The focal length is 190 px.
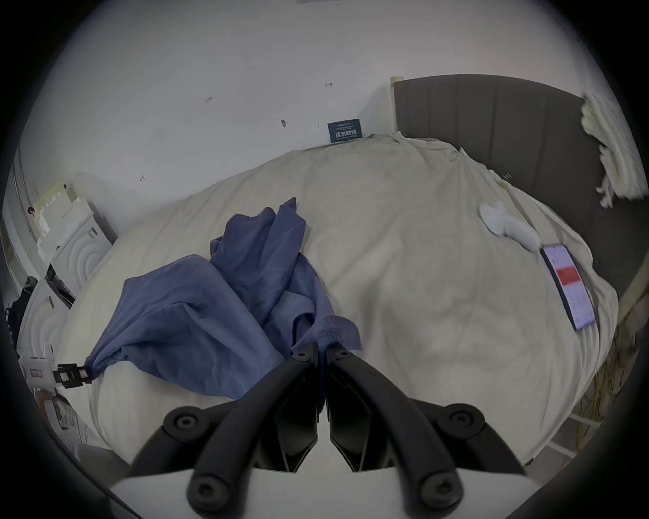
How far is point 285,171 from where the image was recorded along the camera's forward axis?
644mm

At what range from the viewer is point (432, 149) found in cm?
50.9

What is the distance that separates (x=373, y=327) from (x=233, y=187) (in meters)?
0.724

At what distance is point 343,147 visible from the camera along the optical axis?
29.30 inches

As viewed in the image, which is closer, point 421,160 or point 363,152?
point 421,160

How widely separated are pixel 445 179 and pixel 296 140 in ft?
2.686

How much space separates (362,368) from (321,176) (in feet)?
1.734

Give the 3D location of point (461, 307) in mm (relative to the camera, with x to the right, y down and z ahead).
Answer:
(163, 57, 188)

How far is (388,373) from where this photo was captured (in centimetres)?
16.4

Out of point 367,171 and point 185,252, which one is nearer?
point 185,252

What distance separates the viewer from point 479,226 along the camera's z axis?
252 mm

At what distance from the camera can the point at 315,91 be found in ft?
2.381

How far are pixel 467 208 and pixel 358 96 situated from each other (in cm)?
90.8

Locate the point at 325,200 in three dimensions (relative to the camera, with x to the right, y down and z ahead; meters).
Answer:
(0.002, -0.131, 0.406)

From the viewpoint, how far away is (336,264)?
0.274 m

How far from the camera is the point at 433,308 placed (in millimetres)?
198

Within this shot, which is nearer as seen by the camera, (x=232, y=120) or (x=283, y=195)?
(x=283, y=195)

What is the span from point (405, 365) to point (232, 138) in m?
1.152

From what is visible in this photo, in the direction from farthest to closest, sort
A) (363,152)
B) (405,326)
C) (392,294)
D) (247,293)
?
1. (363,152)
2. (247,293)
3. (392,294)
4. (405,326)

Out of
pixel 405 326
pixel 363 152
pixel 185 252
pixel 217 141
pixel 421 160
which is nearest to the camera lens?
pixel 405 326

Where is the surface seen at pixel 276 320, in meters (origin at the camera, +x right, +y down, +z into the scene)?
(-0.058, 0.073, 0.220)

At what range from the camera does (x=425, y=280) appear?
22.4cm

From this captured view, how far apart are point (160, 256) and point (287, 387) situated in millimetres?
594
